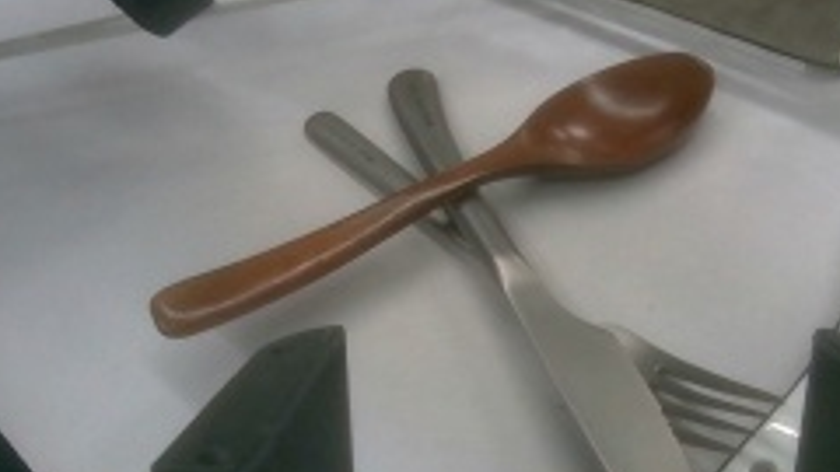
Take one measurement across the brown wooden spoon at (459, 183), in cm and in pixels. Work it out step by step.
Physical size ≈ 17.6 cm
Opposite edges: (152, 306), (711, 83)
Apparent size = √((711 - 152)² + (306 - 83)²) = 602 px
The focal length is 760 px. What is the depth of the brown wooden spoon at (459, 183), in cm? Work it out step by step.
Depth = focal length × physical size / apparent size = 760 × 17.6 / 602 = 22.2 cm
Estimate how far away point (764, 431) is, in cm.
18.5
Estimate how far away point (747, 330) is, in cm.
20.5
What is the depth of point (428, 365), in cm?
21.1
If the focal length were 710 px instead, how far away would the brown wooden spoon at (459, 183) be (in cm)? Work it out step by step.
Depth = focal length × physical size / apparent size = 710 × 17.6 / 602 = 20.8 cm
